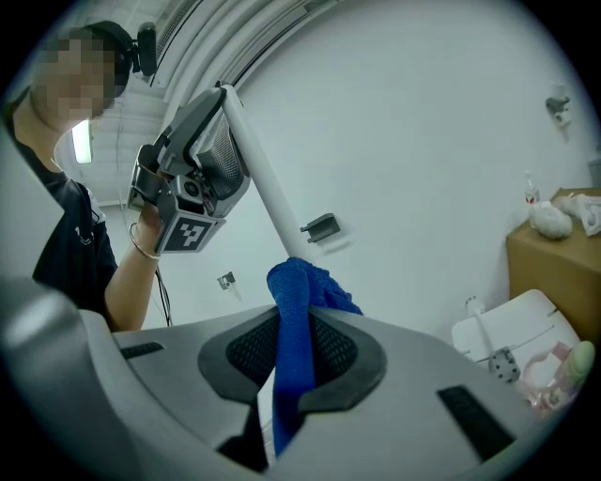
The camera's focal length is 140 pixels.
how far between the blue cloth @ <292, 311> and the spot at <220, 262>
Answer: about 157.7 centimeters
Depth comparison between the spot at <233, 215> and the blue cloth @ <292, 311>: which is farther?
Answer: the spot at <233, 215>
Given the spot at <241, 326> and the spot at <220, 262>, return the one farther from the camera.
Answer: the spot at <220, 262>
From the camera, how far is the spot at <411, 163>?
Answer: about 47.4 centimeters
